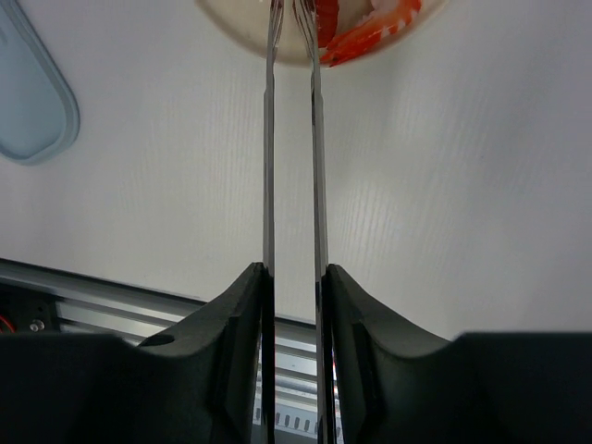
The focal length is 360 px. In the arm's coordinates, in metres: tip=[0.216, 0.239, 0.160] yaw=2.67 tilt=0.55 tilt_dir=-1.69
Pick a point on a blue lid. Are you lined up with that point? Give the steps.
Blue lid: at (40, 120)
Spot straight below the gripper: (337, 185)
Gap right in the image: about -0.254 m
Gap up in the image: about 0.049 m
Image right, in the arm's axes = (cos(yaw), sin(yaw)) = (cos(2.67), sin(2.67)) = (-0.891, 0.454)
Image up, in the arm's axes = (-sin(yaw), cos(yaw)) = (-0.454, -0.891)
Move = gap right * image right + gap up * image up = -0.254 * (-0.891, 0.454) + 0.049 * (-0.454, -0.891) = (0.204, -0.159) m
Target = tip + move = (0.216, 0.239) + (0.204, -0.159) = (0.420, 0.080) m
Length of the move = sqrt(0.204^2 + (-0.159)^2) = 0.259 m
Lined up (within 0.02 m)? 0.259 >= 0.02, so no
